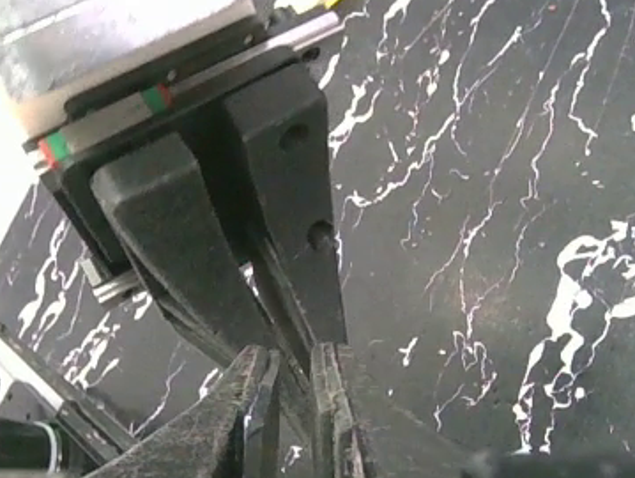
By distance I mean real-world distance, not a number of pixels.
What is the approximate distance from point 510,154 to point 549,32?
2.96 inches

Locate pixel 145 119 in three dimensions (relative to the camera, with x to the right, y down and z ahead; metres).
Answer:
(-0.037, -0.026, 0.151)

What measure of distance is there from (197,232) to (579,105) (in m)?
0.265

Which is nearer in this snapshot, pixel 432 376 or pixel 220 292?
pixel 220 292

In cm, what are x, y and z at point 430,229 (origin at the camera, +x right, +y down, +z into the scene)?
(6.2, -0.5, 38.6)

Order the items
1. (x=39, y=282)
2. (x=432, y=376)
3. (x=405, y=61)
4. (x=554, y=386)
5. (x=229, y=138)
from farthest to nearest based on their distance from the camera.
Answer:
(x=39, y=282)
(x=405, y=61)
(x=432, y=376)
(x=554, y=386)
(x=229, y=138)

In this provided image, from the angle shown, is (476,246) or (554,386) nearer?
(554,386)

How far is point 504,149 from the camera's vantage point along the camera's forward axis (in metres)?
0.377

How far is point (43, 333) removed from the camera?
593mm

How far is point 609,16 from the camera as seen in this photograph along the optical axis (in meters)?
0.370

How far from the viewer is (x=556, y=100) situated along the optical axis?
0.369m

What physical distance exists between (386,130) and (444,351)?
0.152 meters

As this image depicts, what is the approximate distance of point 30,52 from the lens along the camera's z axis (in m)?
0.121

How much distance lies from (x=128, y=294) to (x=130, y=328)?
309 mm

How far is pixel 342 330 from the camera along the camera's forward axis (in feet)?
0.640

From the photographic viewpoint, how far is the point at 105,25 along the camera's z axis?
0.121 m

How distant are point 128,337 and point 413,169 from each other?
251 millimetres

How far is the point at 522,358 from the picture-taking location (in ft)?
1.066

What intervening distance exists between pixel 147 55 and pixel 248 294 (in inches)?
2.66

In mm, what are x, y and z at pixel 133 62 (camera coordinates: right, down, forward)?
(-36, -35, 138)

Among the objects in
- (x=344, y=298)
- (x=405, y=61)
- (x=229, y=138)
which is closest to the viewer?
(x=229, y=138)

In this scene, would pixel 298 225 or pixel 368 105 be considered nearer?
pixel 298 225

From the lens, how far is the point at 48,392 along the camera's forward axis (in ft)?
1.806
